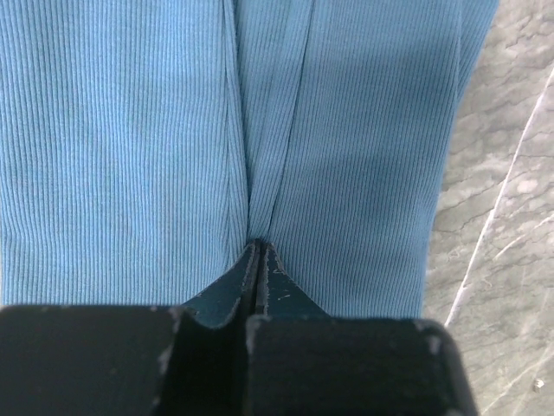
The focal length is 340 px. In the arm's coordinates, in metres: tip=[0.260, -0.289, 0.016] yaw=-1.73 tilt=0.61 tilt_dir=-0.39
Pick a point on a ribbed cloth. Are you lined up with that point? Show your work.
Ribbed cloth: pixel (176, 132)
Going straight down, the gripper lands at: (261, 247)
Error right in the picture ~ -0.033 m
Error up in the picture ~ 0.050 m
Picture right, in the arm's axes = (cos(yaw), sin(yaw)) = (cos(-1.73), sin(-1.73)) = (-0.159, -0.987)
Picture up, in the arm's axes = (-sin(yaw), cos(yaw)) = (0.987, -0.159)
Move = error right * picture right + error up * picture up = -0.033 * (-0.159, -0.987) + 0.050 * (0.987, -0.159) = (0.055, 0.025) m
Goal = tip + move = (0.260, -0.289) + (0.055, 0.025) = (0.315, -0.264) m
Length of the move = sqrt(0.055**2 + 0.025**2) = 0.060 m
Lined up (within 0.02 m)? 0.060 >= 0.02, so no
